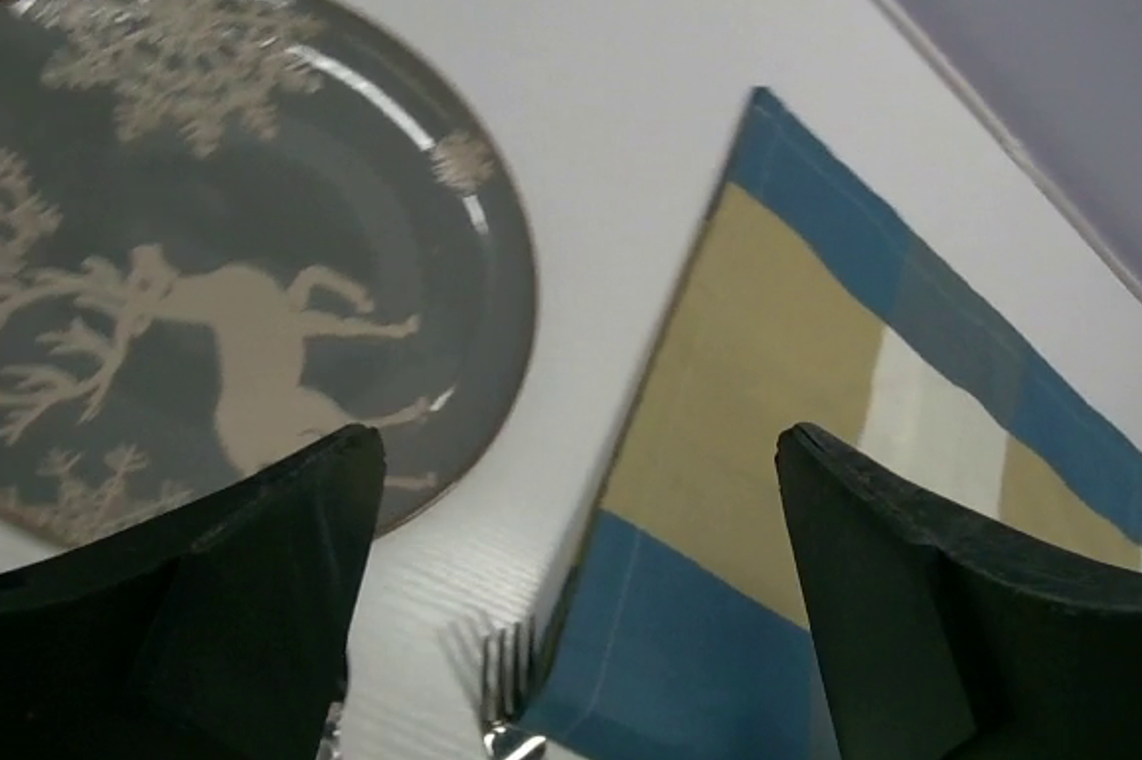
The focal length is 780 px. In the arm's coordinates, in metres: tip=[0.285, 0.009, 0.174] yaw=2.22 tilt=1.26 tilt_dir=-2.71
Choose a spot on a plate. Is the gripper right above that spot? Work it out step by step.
Plate: at (251, 233)
Where the gripper would land: (351, 510)
Offset right in the picture ≈ -0.046 m
Offset up in the picture ≈ 0.095 m
Picture right, in the arm's axes = (cos(yaw), sin(yaw)) = (cos(2.22), sin(2.22)) = (-0.605, 0.797)
Picture up, in the arm's axes = (-sin(yaw), cos(yaw)) = (-0.797, -0.605)
Move = offset right × picture right + offset up × picture up = -0.046 × (-0.605, 0.797) + 0.095 × (-0.797, -0.605) = (-0.048, -0.094) m
Goal = tip + move = (0.285, 0.009) + (-0.048, -0.094) = (0.237, -0.085) m
Distance to move = √((-0.048)² + (-0.094)²) = 0.106 m
Lined up (within 0.02 m)? 0.106 ≥ 0.02, so no
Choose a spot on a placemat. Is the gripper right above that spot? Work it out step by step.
Placemat: at (816, 312)
Where the gripper would land: (351, 510)
Offset right in the picture ≈ 0.252 m
Offset up in the picture ≈ 0.125 m
Picture right, in the arm's axes = (cos(yaw), sin(yaw)) = (cos(2.22), sin(2.22)) = (-0.605, 0.797)
Picture up, in the arm's axes = (-sin(yaw), cos(yaw)) = (-0.797, -0.605)
Move = offset right × picture right + offset up × picture up = 0.252 × (-0.605, 0.797) + 0.125 × (-0.797, -0.605) = (-0.252, 0.125) m
Goal = tip + move = (0.285, 0.009) + (-0.252, 0.125) = (0.033, 0.134) m
Distance to move = √((-0.252)² + 0.125²) = 0.281 m
Lined up (within 0.02 m)? 0.281 ≥ 0.02, so no
